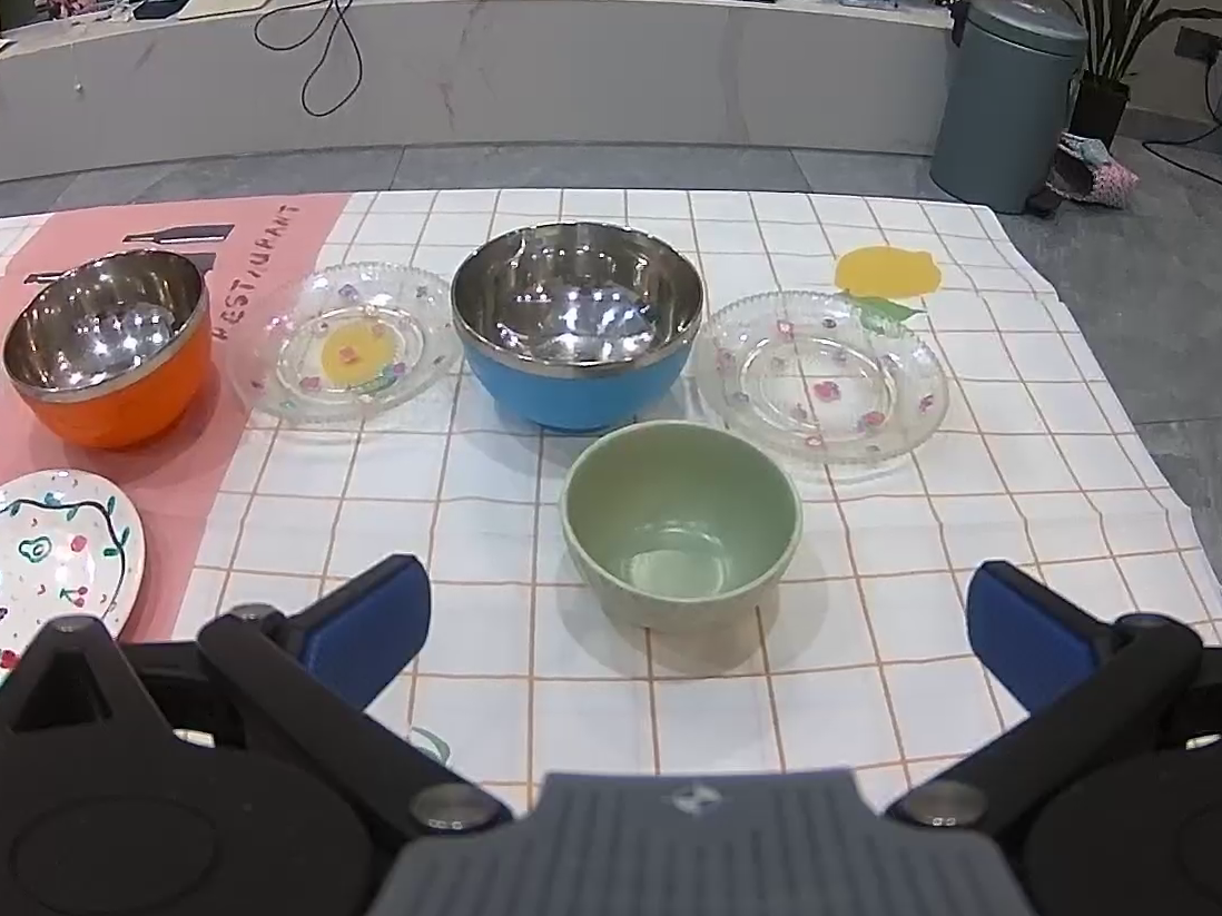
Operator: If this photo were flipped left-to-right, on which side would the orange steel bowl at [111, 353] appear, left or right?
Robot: right
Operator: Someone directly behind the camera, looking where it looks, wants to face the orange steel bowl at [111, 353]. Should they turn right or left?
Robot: left
